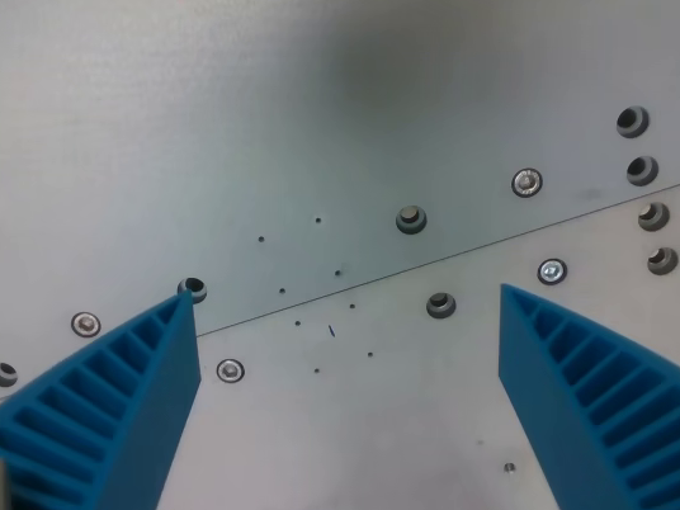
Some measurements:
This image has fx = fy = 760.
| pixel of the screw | 527,182 |
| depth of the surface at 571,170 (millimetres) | 447 |
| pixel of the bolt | 410,218 |
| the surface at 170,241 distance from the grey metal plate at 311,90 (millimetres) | 125 |
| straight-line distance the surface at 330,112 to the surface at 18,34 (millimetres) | 170 |
